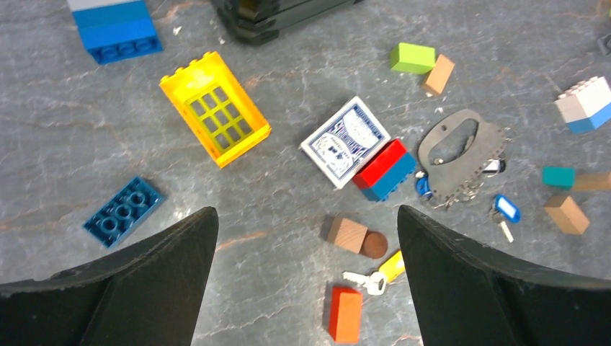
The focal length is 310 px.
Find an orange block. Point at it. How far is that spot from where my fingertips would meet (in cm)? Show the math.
Where the fingertips would meet: at (306, 213), depth ≈ 14.9 cm
Orange block: at (346, 298), depth ≈ 32.2 cm
Forward = object depth − fingertip depth = 32.2 − 14.9 = 17.3 cm
Right of the fingertips ≈ 4.0 cm
Down from the fingertips ≈ 11.1 cm
Straight-line distance = √(forward² + right² + down²) = √(17.3² + 4.0² + 11.1²) = 20.9 cm
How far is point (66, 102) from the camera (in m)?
0.300
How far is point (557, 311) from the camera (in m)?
0.053
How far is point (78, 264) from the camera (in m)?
0.288
